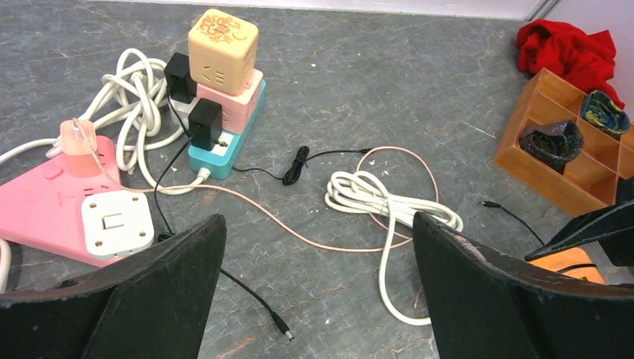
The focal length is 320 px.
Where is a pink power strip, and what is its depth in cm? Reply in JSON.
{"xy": [42, 196], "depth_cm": 30.8}
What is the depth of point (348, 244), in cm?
40.4
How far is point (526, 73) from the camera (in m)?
0.69
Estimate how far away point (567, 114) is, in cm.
57.6
